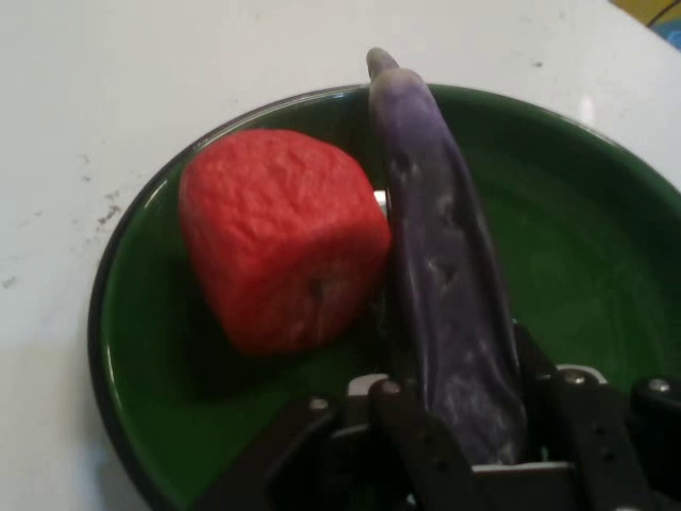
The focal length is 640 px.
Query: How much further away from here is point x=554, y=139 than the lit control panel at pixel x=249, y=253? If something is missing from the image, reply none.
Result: none
